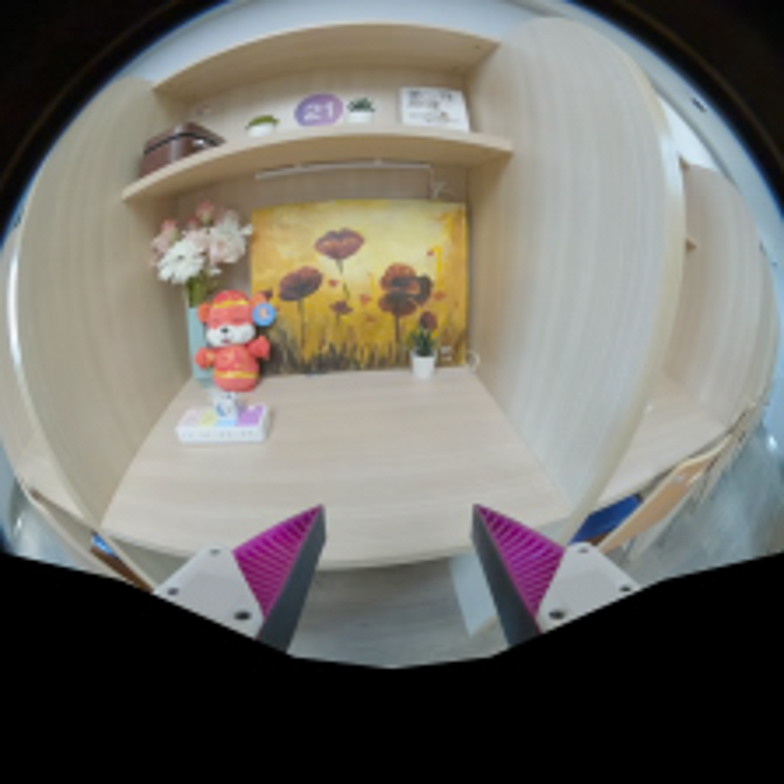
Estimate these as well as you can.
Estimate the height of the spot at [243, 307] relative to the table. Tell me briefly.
It's 18 cm up.

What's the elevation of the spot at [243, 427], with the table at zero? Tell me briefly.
It's 3 cm up.

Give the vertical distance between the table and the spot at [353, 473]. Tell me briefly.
It's 0 cm up.

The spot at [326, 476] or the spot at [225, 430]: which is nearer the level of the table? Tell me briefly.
It's the spot at [326, 476].

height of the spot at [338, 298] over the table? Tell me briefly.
It's 17 cm up.

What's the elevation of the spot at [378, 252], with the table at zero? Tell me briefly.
It's 27 cm up.

